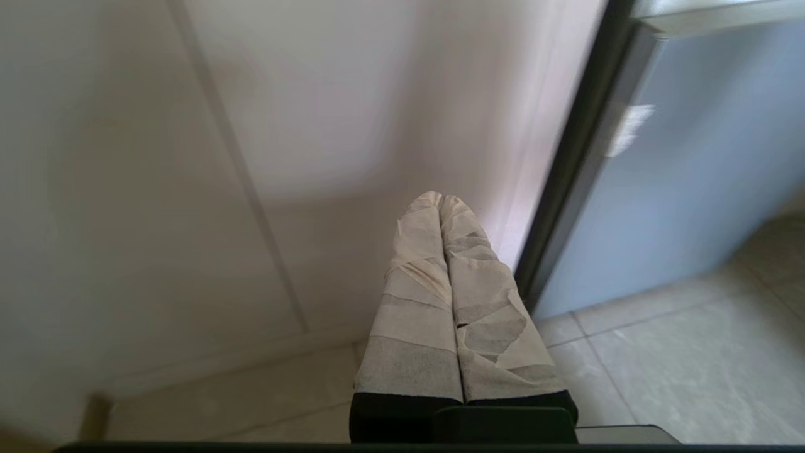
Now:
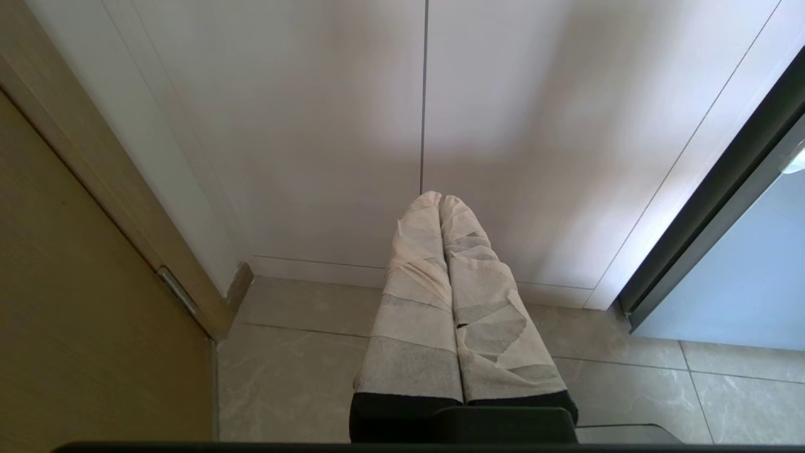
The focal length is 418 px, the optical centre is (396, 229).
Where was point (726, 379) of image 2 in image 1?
[615, 332]
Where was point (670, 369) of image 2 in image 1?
[570, 341]
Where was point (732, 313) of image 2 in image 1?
[604, 276]
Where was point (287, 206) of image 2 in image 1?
[124, 317]
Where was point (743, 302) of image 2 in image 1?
[609, 265]
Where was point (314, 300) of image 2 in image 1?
[200, 400]
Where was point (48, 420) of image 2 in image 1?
out of view
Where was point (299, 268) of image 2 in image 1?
[170, 372]
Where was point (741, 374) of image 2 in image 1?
[625, 323]
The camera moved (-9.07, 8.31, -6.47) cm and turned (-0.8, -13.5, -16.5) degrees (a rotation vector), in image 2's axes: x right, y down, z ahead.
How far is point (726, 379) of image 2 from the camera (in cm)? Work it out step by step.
In image 1: (615, 332)
Lens distortion: small
Without the rotation = (615, 332) rotated by (0.8, 13.5, 16.5) degrees = (711, 425)
Shift in y = 425 − 379 = 46 px
Pixels from centre = 425 − 229 = 196 px
Depth = (focal length × move down − pixels from centre × move ahead) ÷ shift = (418 × 8.31 − 196 × (-6.47)) ÷ 46 = (3473.58 − (-1268.12)) ÷ 46 = 4741.7 ÷ 46 = 103.1 cm
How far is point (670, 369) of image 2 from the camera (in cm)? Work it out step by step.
In image 1: (570, 341)
Lens distortion: small
Without the rotation = (570, 341) rotated by (0.8, 13.5, 16.5) degrees = (652, 414)
Shift in y = 414 − 369 = 45 px
Pixels from centre = 414 − 229 = 185 px
Depth = (focal length × move down − pixels from centre × move ahead) ÷ shift = (418 × 8.31 − 185 × (-6.47)) ÷ 45 = (3473.58 − (-1196.95)) ÷ 45 = 4670.53 ÷ 45 = 103.8 cm
